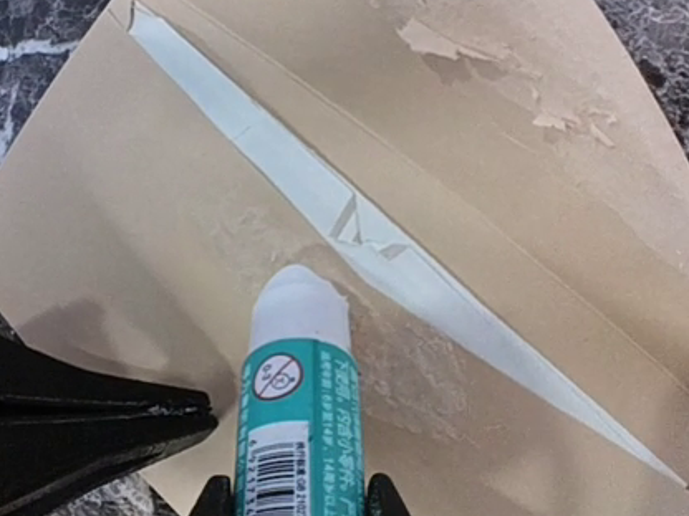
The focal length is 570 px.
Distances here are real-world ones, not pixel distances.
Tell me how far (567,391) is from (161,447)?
0.292 ft

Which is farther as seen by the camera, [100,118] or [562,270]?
[100,118]

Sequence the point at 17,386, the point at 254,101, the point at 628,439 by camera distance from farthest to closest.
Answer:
1. the point at 254,101
2. the point at 628,439
3. the point at 17,386

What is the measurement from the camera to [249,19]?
0.453 ft

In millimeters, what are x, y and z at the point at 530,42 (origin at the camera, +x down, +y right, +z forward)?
(-50, 45, 122)

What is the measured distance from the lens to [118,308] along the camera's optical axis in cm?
14.4

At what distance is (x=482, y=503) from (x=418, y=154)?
0.08m

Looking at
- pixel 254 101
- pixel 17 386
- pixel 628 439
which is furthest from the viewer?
pixel 254 101

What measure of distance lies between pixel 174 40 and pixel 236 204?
0.05 metres

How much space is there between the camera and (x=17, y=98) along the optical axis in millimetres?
157

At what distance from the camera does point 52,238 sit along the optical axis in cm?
15.0

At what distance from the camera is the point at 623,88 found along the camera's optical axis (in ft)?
0.39

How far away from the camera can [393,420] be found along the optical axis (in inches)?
4.91

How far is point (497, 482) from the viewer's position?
12.0 centimetres

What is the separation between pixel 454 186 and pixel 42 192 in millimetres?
117

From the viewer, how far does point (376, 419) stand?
0.12 metres

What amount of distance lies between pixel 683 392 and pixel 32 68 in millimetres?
205

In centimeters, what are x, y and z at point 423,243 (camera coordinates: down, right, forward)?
(-0.3, 1.8, 12.6)

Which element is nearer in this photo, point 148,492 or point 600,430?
point 600,430

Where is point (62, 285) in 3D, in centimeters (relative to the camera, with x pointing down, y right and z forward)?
(0.9, -8.0, 14.9)

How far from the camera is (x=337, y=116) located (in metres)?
0.13

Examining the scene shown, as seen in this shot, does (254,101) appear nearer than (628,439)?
No

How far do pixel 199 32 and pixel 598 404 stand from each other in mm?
136
